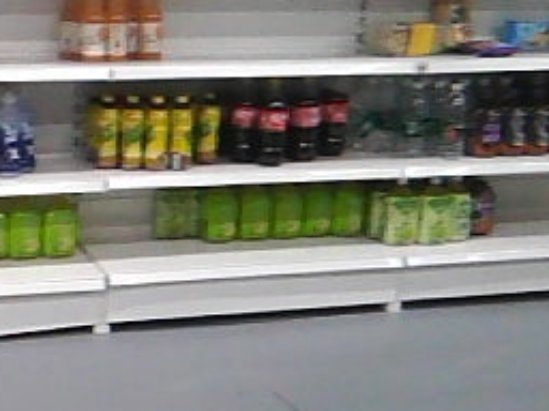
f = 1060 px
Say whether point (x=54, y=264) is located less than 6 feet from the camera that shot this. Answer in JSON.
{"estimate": false}
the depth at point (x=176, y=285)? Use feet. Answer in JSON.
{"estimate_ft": 9.2}
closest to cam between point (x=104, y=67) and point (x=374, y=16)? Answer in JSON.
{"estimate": "point (x=104, y=67)"}
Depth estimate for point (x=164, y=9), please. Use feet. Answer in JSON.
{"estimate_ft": 9.8}
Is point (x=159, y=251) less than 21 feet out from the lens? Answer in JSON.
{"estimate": true}
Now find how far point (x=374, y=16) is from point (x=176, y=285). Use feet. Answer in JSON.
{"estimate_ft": 3.5}
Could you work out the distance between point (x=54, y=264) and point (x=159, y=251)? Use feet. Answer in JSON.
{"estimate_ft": 1.1}
